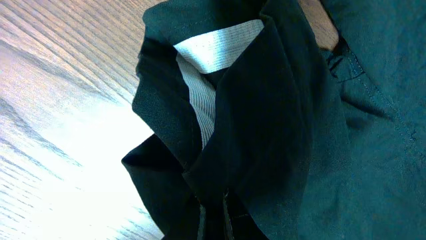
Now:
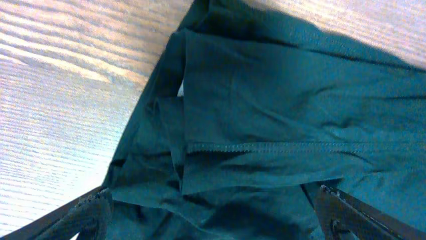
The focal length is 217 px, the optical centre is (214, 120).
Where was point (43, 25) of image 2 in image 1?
out of view
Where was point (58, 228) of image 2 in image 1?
on the gripper
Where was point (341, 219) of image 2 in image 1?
on the gripper
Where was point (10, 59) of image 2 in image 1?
out of view
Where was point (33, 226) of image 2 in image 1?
on the gripper
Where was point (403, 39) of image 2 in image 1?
out of view
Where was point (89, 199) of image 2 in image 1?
on the gripper
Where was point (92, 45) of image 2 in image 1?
out of view
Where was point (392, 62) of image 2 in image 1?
out of view
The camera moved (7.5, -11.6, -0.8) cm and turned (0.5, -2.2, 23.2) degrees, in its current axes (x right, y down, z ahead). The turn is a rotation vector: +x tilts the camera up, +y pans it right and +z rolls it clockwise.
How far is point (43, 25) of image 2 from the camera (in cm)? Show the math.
In image 1: out of view, so can't triangulate
Depth ≈ 20.0 cm
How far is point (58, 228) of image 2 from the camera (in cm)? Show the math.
In image 1: it moves with the camera, so can't triangulate
Depth ≈ 6.3 cm
